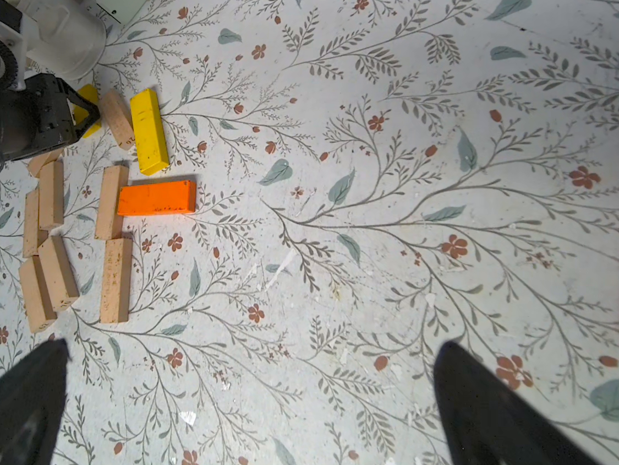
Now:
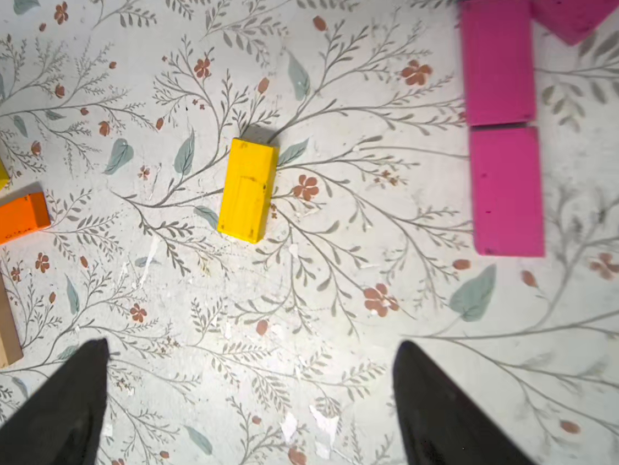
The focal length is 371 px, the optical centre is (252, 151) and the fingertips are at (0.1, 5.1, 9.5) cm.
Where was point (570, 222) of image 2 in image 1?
out of view
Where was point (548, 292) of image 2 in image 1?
out of view
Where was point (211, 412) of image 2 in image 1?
[305, 433]
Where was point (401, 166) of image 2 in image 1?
[557, 253]
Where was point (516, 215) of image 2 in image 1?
out of view
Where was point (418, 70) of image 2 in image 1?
[586, 175]
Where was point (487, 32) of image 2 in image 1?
out of view
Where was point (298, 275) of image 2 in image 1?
[430, 324]
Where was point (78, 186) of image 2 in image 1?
[231, 187]
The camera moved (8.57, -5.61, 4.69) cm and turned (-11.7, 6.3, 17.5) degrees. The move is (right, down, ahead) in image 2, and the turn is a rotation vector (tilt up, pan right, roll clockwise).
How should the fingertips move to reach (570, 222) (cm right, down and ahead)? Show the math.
In image 1: out of view, so can't triangulate
Estimated depth ≈ 18.9 cm
Right of the camera ≈ 16.3 cm
Down from the camera ≈ 3.4 cm
From the fingertips = (right, down, depth) − fingertips = (16.3, 3.4, 18.9) − (0.1, 5.1, 9.5) = (16.2, -1.7, 9.4) cm
Would the fingertips close on that exact spot? no
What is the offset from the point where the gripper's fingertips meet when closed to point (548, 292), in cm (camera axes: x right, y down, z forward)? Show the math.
In image 1: out of view, so can't triangulate
Estimated depth ≈ 19.3 cm
Right of the camera ≈ 15.5 cm
Down from the camera ≈ 6.8 cm
From the fingertips = (right, down, depth) − fingertips = (15.5, 6.8, 19.3) − (0.1, 5.1, 9.5) = (15.4, 1.7, 9.8) cm
Would the fingertips close on that exact spot? no
